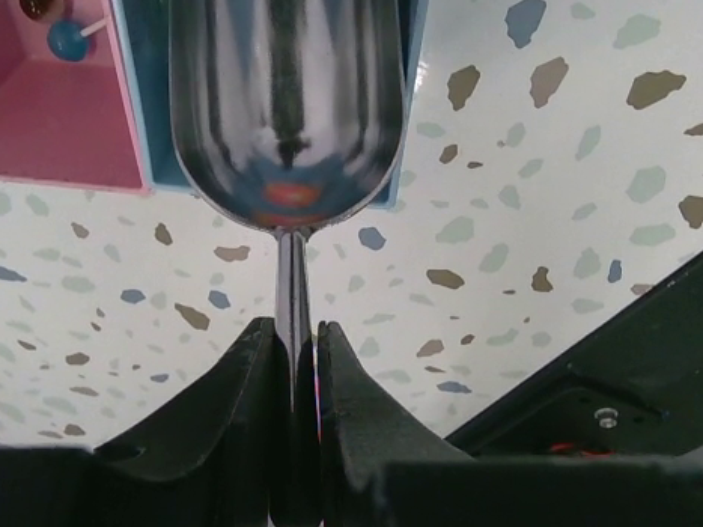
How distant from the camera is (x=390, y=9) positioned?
0.13m

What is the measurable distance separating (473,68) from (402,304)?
0.463 feet

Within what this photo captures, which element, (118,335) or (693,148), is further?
(118,335)

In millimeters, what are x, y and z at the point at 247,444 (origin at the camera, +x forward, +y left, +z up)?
(83, 15, -25)

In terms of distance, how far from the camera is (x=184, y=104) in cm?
12.8

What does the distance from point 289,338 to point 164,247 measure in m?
0.20

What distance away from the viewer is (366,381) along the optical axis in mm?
107

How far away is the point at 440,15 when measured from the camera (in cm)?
20.0

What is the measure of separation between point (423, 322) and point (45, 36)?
0.23 meters

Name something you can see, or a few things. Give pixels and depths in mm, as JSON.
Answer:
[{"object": "metal scoop", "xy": [283, 30], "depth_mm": 119}]

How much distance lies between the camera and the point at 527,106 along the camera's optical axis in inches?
8.83

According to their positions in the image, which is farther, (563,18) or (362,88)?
(563,18)

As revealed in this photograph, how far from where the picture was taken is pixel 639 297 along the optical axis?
30.0 cm

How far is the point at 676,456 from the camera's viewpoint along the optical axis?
40.0cm

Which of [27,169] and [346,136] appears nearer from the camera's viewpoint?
[346,136]

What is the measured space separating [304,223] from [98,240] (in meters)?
0.21

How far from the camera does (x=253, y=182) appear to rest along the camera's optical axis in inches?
4.95

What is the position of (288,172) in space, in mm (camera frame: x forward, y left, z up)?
(125, 14, 20)
